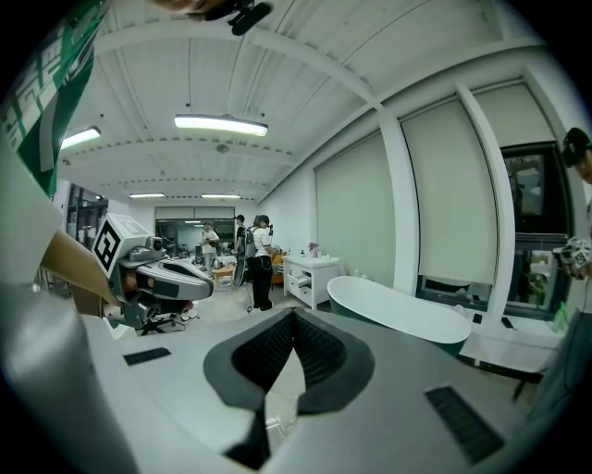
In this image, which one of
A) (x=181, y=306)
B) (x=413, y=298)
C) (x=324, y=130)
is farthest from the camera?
(x=324, y=130)

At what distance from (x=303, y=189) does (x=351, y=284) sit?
208.6 cm

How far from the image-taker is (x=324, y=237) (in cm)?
253.2

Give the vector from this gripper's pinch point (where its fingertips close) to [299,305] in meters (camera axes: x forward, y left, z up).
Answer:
(2.124, -0.076, -1.049)

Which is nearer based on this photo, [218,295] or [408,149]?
[408,149]

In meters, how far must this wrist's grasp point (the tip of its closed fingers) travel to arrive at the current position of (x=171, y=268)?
0.21

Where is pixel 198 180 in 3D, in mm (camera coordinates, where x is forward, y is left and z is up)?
(3473, 2853, 1733)

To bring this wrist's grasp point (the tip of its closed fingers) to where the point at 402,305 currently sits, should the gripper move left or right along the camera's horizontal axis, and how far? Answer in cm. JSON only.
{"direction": "right", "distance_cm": 98.9}

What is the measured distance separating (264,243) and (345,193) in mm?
1450

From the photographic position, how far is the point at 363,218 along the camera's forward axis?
1.79 metres

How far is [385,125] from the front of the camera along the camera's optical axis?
3.951 feet

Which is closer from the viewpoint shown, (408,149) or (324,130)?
(408,149)

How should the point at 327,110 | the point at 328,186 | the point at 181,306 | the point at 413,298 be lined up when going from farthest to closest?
the point at 328,186 → the point at 327,110 → the point at 413,298 → the point at 181,306

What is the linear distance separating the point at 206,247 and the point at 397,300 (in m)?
4.13

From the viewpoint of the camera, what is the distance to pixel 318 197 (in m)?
2.64

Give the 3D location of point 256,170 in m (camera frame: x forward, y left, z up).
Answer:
(3.375, 1.006, 1.801)

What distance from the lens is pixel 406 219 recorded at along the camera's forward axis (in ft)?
3.85

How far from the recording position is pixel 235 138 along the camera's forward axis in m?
2.02

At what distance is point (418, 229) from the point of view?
3.804 ft

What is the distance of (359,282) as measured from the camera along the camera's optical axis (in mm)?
1474

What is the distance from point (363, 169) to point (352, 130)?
598 millimetres

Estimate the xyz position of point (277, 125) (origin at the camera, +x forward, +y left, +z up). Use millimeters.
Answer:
(1809, 281, 1773)

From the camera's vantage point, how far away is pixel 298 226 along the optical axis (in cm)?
302.2

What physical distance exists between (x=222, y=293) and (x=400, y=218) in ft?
10.63

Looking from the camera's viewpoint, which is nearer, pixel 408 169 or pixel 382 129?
pixel 408 169

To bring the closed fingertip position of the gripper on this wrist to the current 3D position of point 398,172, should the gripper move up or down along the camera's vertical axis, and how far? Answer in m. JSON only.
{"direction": "up", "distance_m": 0.759}

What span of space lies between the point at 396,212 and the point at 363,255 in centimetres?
75.5
